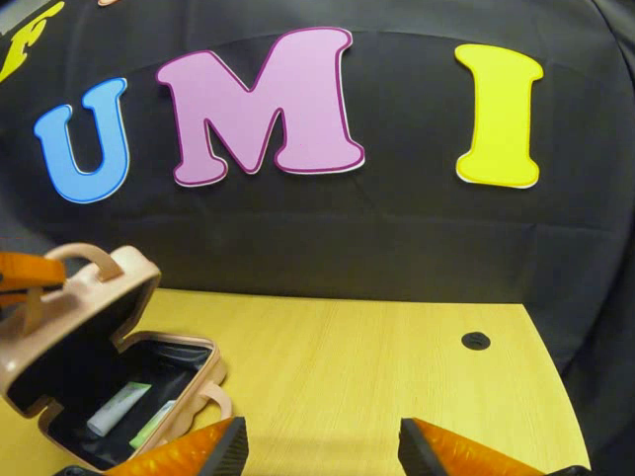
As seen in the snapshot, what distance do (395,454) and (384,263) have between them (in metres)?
0.402

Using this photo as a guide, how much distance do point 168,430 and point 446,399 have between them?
0.398 m

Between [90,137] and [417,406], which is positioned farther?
[90,137]

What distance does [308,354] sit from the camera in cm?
52.6

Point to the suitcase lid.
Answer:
[65, 334]

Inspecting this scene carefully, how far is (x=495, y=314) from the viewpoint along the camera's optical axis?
0.574m

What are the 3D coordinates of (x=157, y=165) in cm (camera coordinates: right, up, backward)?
(-32.3, 18.1, -58.1)

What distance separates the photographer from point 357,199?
557 mm

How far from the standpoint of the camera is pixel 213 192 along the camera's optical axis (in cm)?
59.4

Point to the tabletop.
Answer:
[356,357]

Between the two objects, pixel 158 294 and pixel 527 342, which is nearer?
pixel 527 342

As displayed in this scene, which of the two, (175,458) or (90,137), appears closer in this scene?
(175,458)

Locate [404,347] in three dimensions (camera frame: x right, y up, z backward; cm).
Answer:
(15.6, -21.6, -51.7)

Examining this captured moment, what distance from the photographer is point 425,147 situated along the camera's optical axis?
493 millimetres

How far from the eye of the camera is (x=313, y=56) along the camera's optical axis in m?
0.449

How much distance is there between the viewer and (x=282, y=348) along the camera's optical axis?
549 millimetres

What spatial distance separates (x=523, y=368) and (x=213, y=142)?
706 millimetres

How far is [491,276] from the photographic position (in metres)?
0.579

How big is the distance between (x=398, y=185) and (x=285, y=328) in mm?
379
